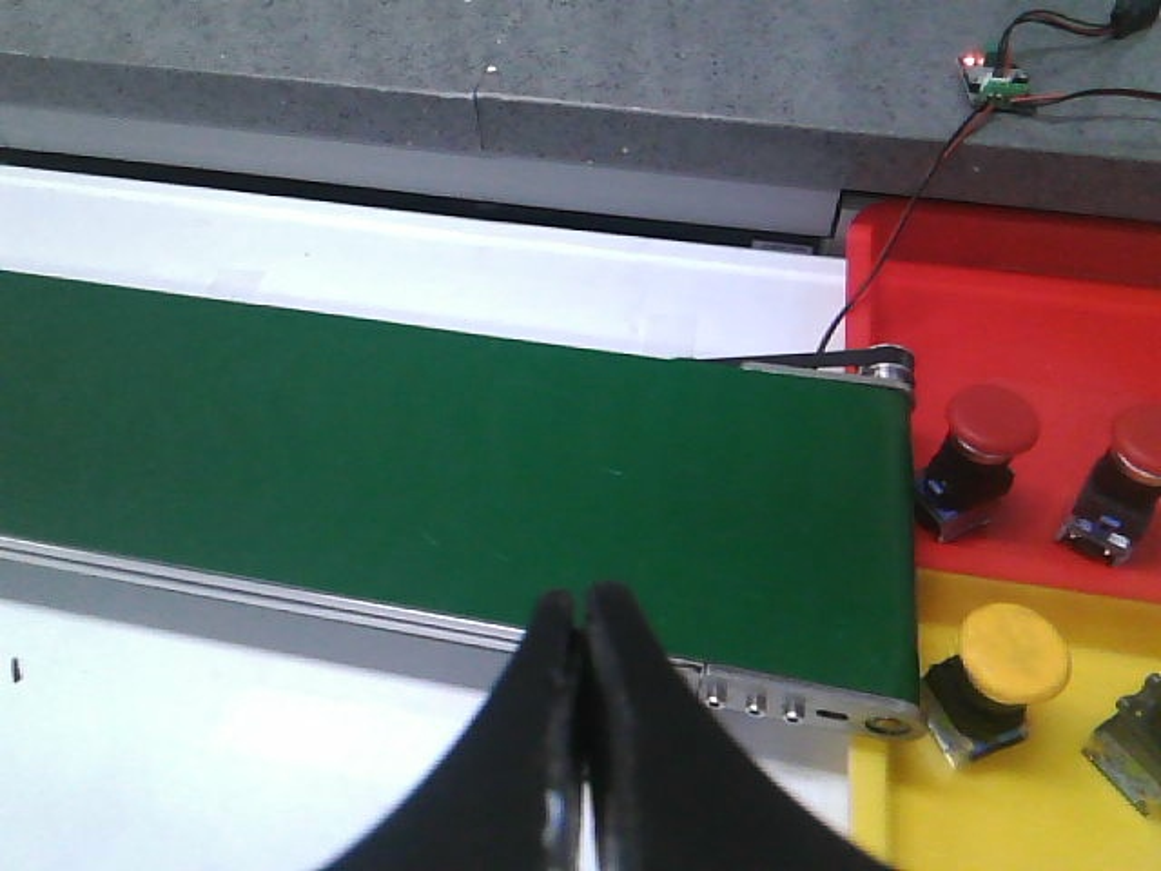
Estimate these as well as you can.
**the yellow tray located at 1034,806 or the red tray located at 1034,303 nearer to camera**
The yellow tray

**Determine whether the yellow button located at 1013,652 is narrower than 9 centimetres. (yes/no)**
Yes

